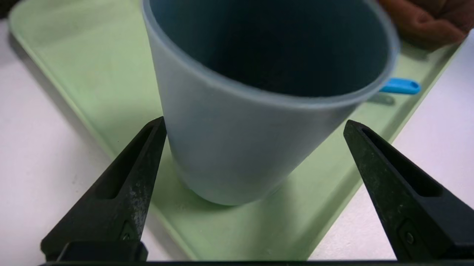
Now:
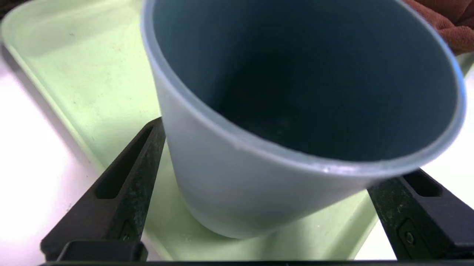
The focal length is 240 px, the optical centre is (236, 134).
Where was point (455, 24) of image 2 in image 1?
[435, 18]
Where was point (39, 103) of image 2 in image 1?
[46, 87]
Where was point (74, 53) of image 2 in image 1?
[78, 43]
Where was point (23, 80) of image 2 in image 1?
[31, 67]
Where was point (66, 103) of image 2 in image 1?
[71, 87]
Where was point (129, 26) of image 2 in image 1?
[129, 19]
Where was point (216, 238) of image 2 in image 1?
[212, 207]
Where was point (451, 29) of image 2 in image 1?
[432, 22]
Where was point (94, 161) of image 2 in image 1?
[98, 139]
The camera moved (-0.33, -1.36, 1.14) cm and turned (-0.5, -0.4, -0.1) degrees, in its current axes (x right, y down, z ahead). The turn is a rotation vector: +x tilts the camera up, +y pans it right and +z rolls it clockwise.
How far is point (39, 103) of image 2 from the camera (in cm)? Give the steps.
In image 1: (46, 87)
Lens distortion: small
With the camera's turn undone = (46, 87) rotated by (0.5, 0.4, 0.1) degrees = (48, 85)
Disparity in y = 85 - 103 = -18 px
Pixels from centre = 85 - 134 = -49 px
Depth = (focal length * move down - pixels from centre * move ahead) / disparity = (240 * (-1.36) - (-49) * 1.14) / (-18) = (-326.4 - (-55.86)) / (-18) = -270.54 / (-18) = 15.0 cm
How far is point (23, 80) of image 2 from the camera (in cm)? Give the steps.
In image 1: (31, 67)
Lens distortion: small
With the camera's turn undone = (31, 67) rotated by (0.5, 0.4, 0.1) degrees = (33, 65)
Disparity in y = 65 - 80 = -15 px
Pixels from centre = 65 - 134 = -69 px
Depth = (focal length * move down - pixels from centre * move ahead) / disparity = (240 * (-1.36) - (-69) * 1.14) / (-15) = (-326.4 - (-78.66)) / (-15) = -247.74 / (-15) = 16.5 cm
